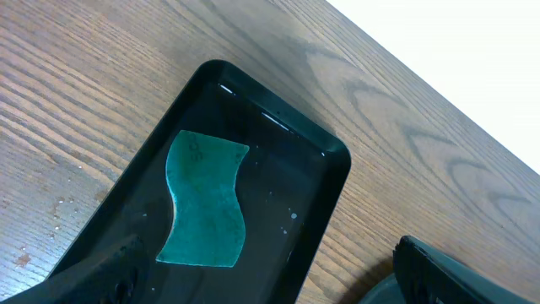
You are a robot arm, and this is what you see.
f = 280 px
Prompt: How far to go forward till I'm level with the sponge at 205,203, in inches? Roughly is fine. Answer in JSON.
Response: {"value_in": 5}

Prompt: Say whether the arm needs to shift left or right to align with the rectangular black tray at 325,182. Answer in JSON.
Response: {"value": "right"}

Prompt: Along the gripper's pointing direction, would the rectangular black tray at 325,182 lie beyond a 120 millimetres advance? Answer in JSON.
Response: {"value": true}

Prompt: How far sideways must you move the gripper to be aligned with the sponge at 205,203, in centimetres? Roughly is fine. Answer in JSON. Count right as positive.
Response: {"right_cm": -6}

